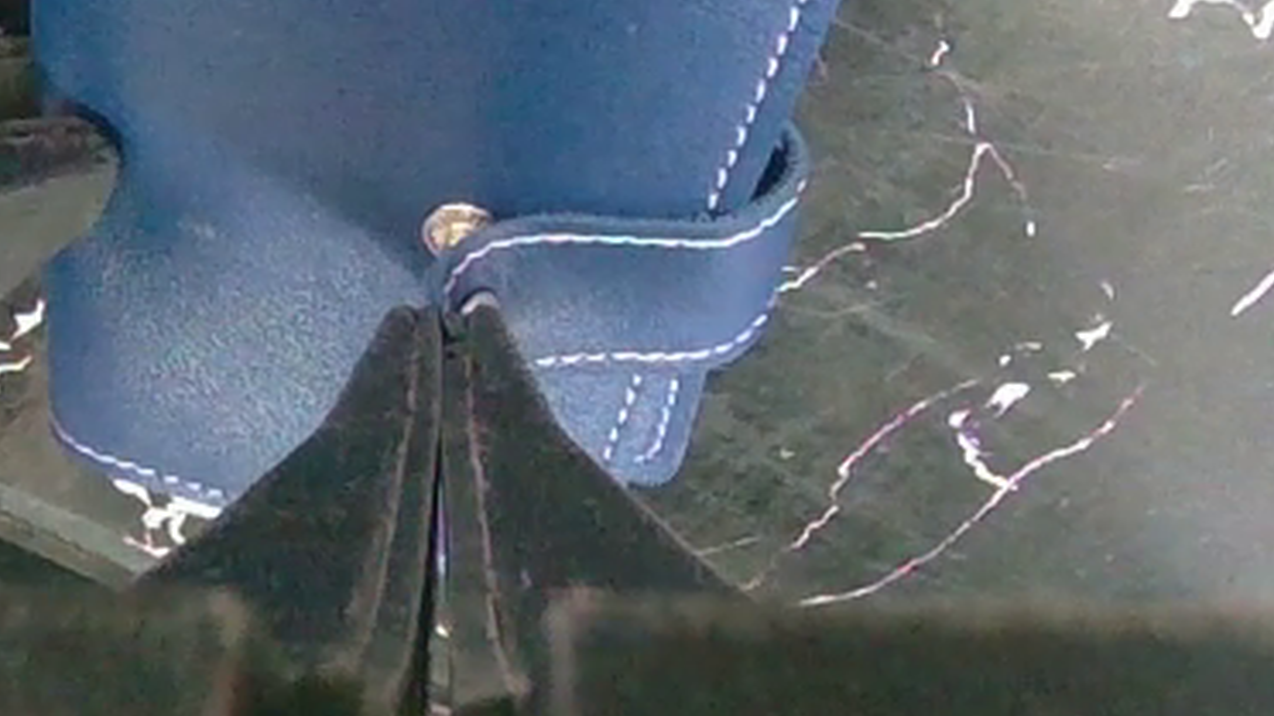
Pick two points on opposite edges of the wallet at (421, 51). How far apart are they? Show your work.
True span ≈ 7.9 cm
Edge pixels: (35, 51), (816, 51)
Apparent span = 816 − 35 = 781 px
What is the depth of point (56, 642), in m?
0.033
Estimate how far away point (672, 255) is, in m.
0.151
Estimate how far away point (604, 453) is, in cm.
17.5
